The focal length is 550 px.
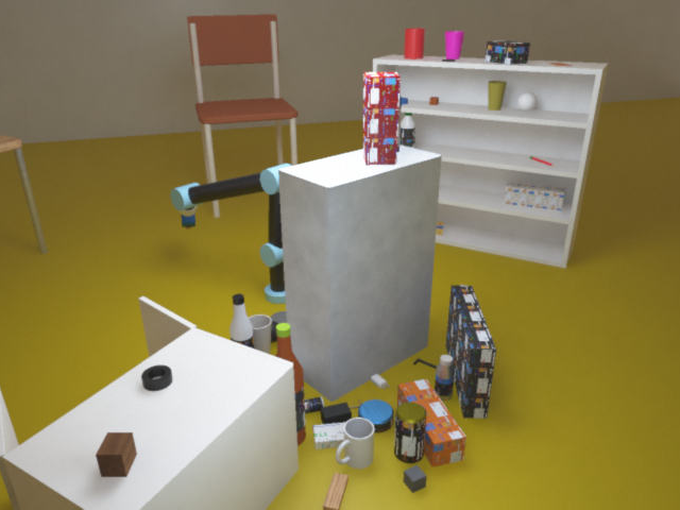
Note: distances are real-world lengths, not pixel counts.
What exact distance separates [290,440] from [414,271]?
0.55m

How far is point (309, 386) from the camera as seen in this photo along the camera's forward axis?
57.41 inches

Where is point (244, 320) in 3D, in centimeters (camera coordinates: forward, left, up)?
(144.0, 24.8, -17.1)

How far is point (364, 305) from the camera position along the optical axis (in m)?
1.36

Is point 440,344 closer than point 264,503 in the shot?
No

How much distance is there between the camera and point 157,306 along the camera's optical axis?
1.29 metres

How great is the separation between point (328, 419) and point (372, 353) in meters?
0.23

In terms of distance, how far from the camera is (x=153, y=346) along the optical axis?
136.4 centimetres

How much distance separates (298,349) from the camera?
1.45m

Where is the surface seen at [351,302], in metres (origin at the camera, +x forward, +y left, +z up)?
(1.326, -0.026, -0.113)

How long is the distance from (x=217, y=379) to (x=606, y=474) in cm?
84.5

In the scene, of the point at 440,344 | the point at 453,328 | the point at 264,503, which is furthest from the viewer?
the point at 440,344

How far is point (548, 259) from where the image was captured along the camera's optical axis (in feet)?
6.90

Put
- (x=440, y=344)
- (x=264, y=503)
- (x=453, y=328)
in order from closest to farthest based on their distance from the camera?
(x=264, y=503) → (x=453, y=328) → (x=440, y=344)

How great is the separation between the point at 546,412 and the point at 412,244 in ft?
1.72

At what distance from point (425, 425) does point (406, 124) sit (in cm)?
132.3

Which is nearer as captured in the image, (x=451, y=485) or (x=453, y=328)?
(x=451, y=485)

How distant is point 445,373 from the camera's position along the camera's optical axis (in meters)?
1.37

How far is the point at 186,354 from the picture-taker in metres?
1.12

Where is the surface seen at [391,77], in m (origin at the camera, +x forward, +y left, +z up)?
(1.221, -0.113, 0.392)

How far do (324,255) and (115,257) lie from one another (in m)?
1.27

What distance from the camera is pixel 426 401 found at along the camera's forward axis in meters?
1.30
